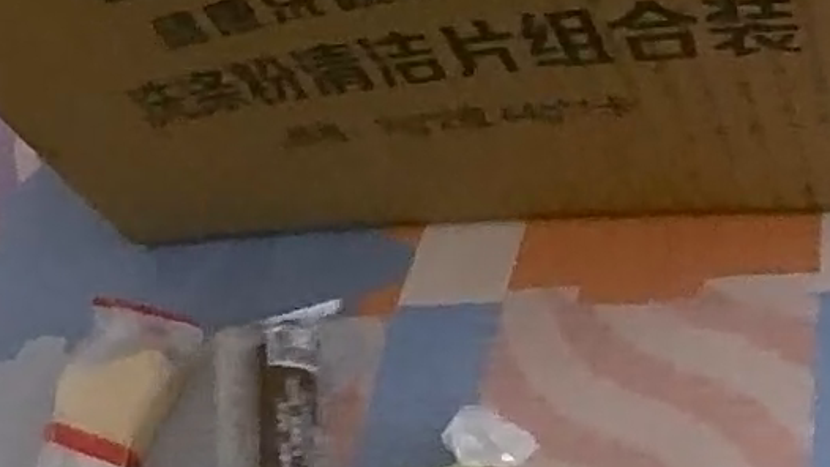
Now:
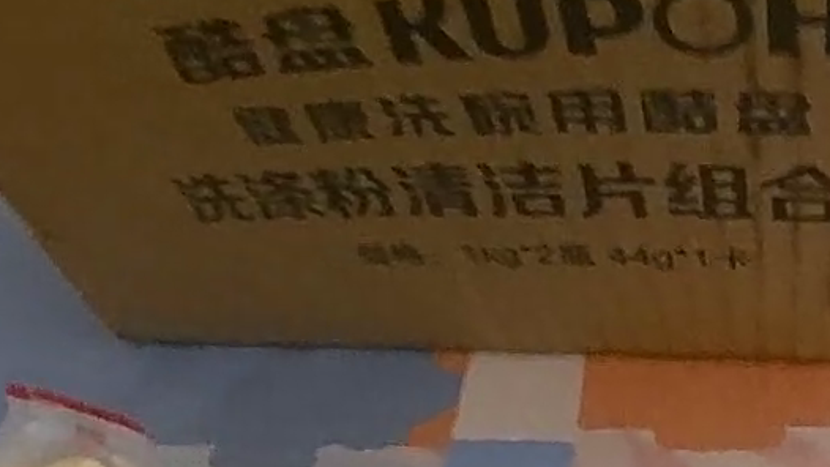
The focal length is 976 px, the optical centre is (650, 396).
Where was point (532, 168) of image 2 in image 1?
[401, 36]
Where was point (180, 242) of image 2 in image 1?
[149, 144]
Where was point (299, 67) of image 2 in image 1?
out of view
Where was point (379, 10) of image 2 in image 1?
out of view
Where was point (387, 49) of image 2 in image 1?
out of view
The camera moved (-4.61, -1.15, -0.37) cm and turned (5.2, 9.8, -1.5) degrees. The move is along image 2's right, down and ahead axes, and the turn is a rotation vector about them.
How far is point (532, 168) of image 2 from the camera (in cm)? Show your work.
Same point in image 1: (401, 36)
Lens distortion: too large to triangulate
Depth by eye ≈ 14.8 cm
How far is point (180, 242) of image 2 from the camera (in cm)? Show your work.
Same point in image 1: (149, 144)
Lens distortion: too large to triangulate
Depth by eye ≈ 17.3 cm
